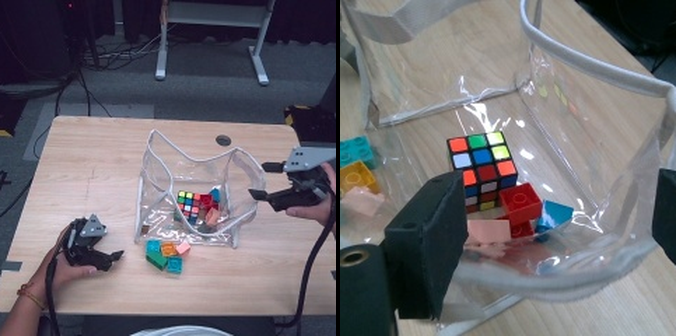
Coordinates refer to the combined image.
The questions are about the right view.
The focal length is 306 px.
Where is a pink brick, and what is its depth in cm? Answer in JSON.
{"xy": [487, 231], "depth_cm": 25.2}
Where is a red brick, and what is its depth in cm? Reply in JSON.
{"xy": [522, 203], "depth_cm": 28.3}
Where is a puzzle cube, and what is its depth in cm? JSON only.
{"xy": [483, 168], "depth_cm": 27.7}
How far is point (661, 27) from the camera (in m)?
1.518
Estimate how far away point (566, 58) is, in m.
0.171
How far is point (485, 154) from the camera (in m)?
0.286
